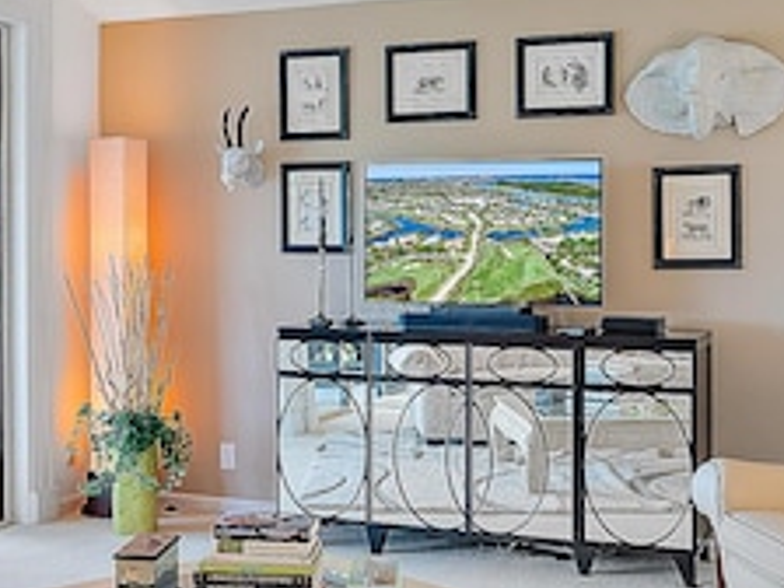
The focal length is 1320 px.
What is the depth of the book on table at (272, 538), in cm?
307.8
